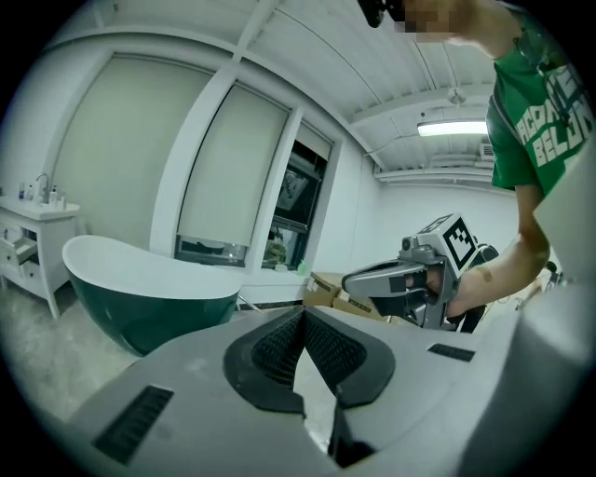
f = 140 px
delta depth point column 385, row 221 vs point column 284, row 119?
1.07 metres.

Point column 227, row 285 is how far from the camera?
0.94 metres.

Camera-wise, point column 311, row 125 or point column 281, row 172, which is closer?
Point column 281, row 172.

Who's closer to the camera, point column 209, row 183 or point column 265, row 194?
Point column 209, row 183.

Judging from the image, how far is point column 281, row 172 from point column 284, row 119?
0.80 metres.

